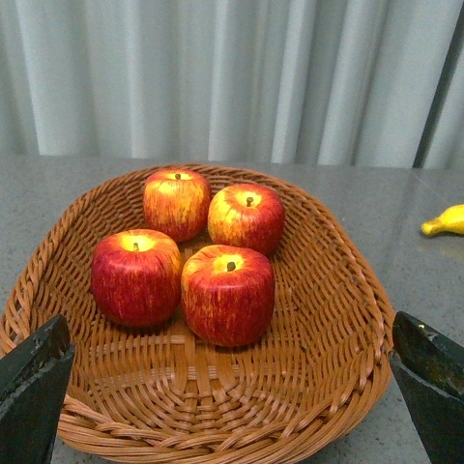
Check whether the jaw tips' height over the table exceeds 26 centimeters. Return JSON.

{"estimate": false}

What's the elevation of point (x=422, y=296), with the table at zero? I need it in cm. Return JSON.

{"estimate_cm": 0.0}

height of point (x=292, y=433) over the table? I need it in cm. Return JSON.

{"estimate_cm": 6.9}

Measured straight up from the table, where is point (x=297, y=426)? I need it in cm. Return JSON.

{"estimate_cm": 7.0}

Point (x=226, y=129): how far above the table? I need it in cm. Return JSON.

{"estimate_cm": 5.2}

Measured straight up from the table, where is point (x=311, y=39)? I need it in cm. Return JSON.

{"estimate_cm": 19.0}

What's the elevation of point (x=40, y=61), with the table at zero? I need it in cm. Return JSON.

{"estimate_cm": 15.2}

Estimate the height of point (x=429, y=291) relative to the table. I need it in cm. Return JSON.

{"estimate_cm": 0.0}

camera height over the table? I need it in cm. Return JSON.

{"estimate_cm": 22.0}

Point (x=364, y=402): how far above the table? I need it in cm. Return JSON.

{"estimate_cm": 7.2}

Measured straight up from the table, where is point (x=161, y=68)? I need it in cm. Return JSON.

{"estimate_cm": 14.2}

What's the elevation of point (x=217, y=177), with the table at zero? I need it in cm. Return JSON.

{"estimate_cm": 6.1}

